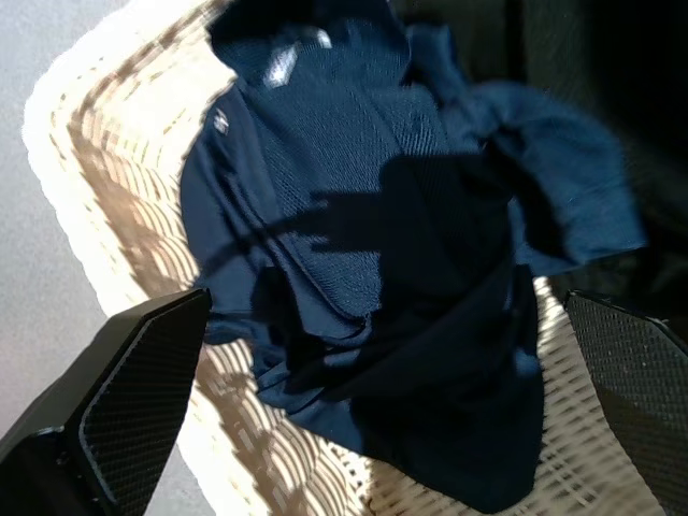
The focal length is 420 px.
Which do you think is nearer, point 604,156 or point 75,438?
point 75,438

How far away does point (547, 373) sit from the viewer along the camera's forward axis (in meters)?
0.197

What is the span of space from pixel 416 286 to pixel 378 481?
0.111 m

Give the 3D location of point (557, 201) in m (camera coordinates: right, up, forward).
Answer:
(0.073, 0.020, 0.143)

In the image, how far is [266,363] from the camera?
18.4 centimetres

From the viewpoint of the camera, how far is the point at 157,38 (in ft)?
0.584

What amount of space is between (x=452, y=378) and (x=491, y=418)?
0.100 ft

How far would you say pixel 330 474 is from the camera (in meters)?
0.193

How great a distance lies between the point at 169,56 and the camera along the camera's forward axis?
0.192 meters

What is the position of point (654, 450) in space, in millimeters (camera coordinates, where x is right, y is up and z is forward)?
(58, -35, 77)

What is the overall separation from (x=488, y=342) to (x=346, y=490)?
0.100 m

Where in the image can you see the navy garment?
(398, 270)

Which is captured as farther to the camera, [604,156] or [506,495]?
[506,495]

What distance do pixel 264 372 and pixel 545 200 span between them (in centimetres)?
13.0

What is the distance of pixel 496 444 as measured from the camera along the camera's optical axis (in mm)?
177

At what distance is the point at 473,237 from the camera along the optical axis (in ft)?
0.471

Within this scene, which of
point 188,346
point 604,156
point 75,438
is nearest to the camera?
point 75,438

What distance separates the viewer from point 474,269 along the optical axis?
0.146 metres
